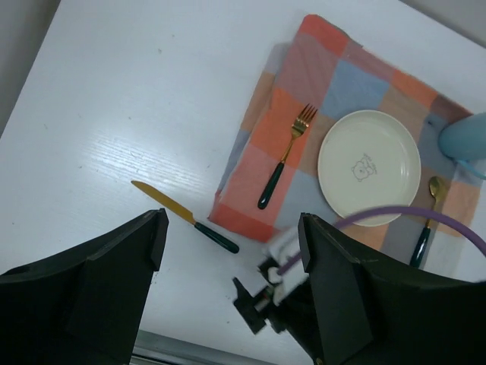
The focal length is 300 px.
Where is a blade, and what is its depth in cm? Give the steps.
Location: (171, 204)
Endpoints: (134, 180), (195, 220)
Size in pixels = sqrt((195 - 134)**2 + (220 - 180)**2) = 73 px
Real size ~ 11.1 cm
Depth = focal length * real size / size in pixels = 300 * 11.1 / 73 = 45.6 cm
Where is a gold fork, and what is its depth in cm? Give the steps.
Location: (302, 121)
Endpoints: (258, 205), (311, 105)
Size in pixels = sqrt((311 - 258)**2 + (205 - 105)**2) = 113 px
Real size ~ 18.9 cm
Depth = focal length * real size / size in pixels = 300 * 18.9 / 113 = 50.2 cm
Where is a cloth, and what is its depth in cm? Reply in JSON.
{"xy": [324, 70], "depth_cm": 50.3}
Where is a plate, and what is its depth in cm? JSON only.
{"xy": [368, 163], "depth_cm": 52.7}
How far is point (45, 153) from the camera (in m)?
0.426
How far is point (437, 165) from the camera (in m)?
0.562
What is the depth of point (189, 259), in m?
0.466
